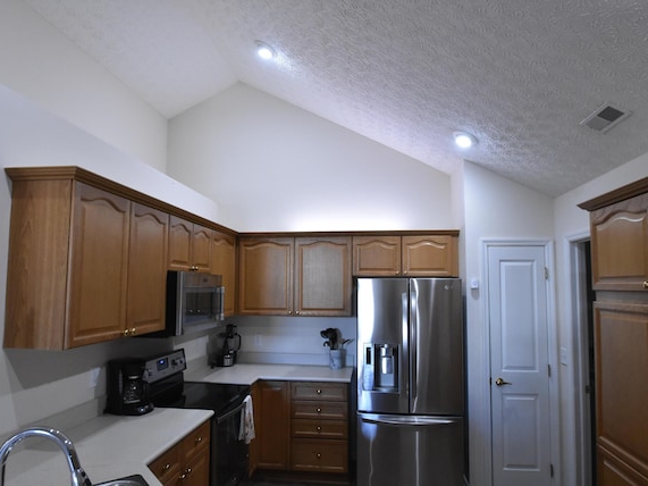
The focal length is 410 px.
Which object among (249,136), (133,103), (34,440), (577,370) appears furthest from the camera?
(249,136)

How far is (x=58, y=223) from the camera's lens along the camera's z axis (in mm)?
1848

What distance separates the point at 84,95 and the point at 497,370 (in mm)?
3760

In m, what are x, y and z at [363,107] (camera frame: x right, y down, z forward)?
(0.32, -1.10, 3.33)

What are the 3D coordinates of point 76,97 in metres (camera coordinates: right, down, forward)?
(-1.74, -1.03, 2.87)

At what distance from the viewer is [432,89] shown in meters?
2.54

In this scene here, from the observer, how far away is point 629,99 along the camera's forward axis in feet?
6.28

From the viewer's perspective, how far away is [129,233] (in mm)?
2256

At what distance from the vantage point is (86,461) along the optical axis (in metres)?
1.80

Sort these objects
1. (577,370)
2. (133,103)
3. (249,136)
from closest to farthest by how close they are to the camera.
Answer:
(577,370)
(133,103)
(249,136)

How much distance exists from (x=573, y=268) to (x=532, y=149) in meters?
1.00

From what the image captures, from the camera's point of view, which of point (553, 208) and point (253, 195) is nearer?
point (553, 208)

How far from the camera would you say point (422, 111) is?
290 cm

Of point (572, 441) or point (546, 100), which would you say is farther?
point (572, 441)

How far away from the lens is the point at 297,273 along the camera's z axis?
3.83 meters

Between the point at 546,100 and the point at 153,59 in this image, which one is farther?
the point at 153,59

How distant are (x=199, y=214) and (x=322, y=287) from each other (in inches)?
54.4

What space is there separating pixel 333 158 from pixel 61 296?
114 inches

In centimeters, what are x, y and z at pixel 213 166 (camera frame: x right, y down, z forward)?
(-116, -81, 431)

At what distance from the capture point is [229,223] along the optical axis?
4.25 metres

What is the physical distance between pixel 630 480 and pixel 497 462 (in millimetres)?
1530

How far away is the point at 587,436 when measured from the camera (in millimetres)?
3010

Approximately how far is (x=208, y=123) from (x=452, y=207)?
2662mm
